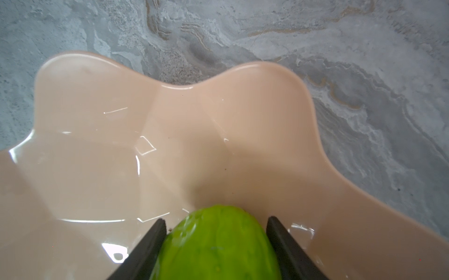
Query: Depth to the bumpy lime-green ball @ (217,246), please. In millimeters, please. Reply in plain English.
Result: It's about 65mm away.
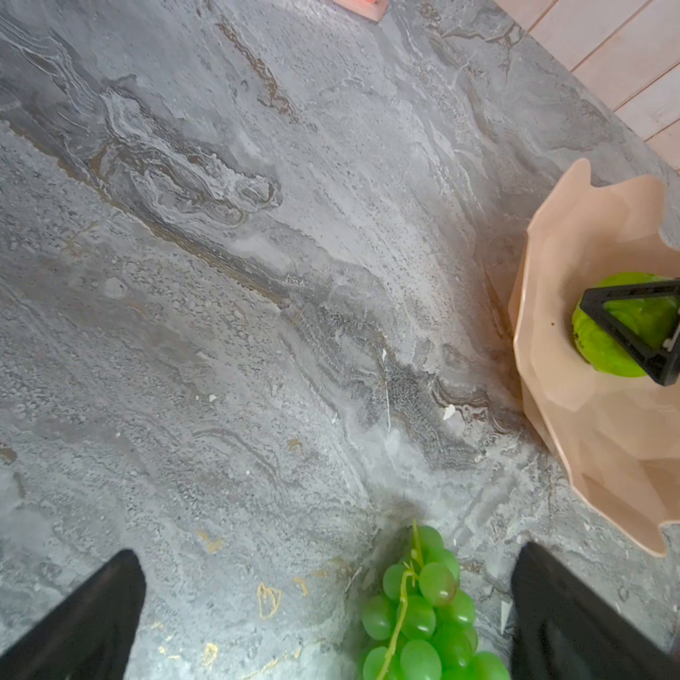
Query: Depth to the bumpy lime-green ball @ (649,315), please. In millimeters, please. Reply in plain English.
Result: It's about 245mm away.
